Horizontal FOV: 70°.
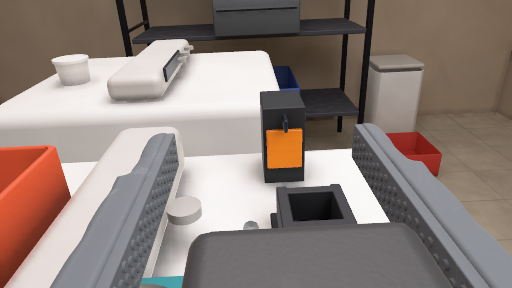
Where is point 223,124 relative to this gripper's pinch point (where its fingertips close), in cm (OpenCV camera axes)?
(-7.9, -4.5, 66.9)

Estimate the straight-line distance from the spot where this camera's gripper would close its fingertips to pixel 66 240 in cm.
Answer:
25.1

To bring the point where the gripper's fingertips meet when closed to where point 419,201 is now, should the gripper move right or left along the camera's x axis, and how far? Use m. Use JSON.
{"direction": "right", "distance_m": 0.045}

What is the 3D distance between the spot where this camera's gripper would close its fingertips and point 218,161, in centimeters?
45.7

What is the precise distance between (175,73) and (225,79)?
0.147m

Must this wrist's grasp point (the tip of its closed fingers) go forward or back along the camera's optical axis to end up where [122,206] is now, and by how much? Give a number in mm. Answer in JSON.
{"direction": "back", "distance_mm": 57}

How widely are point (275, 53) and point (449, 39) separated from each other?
4.595 ft

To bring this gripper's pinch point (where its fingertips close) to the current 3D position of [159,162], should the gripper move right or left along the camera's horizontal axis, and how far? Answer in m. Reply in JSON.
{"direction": "left", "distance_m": 0.041}

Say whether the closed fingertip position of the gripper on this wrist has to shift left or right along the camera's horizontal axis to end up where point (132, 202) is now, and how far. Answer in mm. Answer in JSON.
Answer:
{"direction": "left", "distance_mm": 43}

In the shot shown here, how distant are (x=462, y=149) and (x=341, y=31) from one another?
128.6cm

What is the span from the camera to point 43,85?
1.028 metres

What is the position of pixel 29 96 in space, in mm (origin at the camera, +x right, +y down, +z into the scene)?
(-584, -122, 937)

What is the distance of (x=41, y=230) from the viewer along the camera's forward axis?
379 millimetres

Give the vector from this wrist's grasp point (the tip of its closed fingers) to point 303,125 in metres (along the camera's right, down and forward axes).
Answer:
(0.062, -0.026, 0.340)

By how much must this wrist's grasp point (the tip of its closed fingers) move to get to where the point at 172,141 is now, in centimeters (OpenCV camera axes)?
(-4.1, -0.2, -1.0)

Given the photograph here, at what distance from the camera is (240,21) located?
2001mm

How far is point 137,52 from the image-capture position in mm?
2876

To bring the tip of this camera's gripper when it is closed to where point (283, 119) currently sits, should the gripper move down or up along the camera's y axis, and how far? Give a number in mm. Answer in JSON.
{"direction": "up", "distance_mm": 33}

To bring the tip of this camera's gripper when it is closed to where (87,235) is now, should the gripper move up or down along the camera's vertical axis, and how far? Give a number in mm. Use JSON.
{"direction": "down", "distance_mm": 25}

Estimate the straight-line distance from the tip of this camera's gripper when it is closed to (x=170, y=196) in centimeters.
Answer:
33.0
